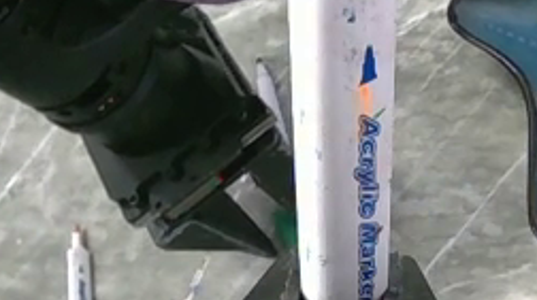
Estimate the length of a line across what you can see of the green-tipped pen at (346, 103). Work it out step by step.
Real size: about 1.3 cm
Endpoints: (290, 103), (393, 103)
Apparent size = 393 - 290 = 103 px
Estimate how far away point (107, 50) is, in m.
0.304
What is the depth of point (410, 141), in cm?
44.1
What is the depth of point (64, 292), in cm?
50.1
